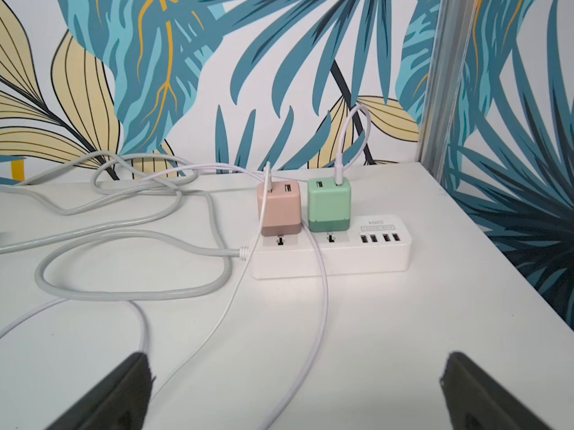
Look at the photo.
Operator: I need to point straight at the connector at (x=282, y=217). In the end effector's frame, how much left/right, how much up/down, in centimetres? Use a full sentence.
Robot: To center the connector at (x=282, y=217) on the tool axis, the gripper moves 1.5 cm to the left and 6.1 cm down.
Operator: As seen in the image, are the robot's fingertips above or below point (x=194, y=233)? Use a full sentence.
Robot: The robot's fingertips appear below point (x=194, y=233) in the image.
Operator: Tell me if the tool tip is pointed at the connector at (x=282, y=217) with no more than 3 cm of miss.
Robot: nope
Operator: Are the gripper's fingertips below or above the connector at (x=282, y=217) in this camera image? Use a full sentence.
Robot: In the camera image, the gripper's fingertips are below the connector at (x=282, y=217).
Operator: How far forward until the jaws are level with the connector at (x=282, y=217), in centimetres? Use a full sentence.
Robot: The approach depth from the fingertips to the connector at (x=282, y=217) is about 19.3 cm.
